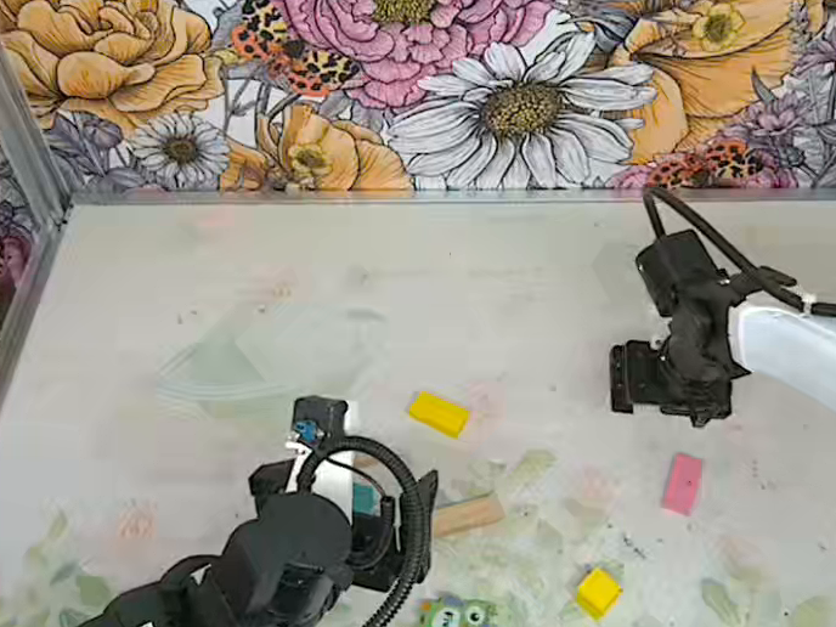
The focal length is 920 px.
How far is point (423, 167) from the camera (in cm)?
124.2
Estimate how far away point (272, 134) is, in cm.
119.9
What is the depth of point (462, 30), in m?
1.083
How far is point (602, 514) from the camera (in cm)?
94.7
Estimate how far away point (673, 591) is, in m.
0.902
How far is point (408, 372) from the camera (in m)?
1.065
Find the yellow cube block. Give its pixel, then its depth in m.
(599, 592), 0.876 m
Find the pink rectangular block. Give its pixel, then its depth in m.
(681, 489), 0.964 m
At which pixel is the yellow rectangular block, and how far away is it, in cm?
(444, 416), 102.1 cm
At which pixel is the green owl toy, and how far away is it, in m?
(448, 625), 0.860 m
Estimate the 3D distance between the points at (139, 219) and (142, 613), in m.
0.779
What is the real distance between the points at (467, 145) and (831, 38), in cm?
45.9
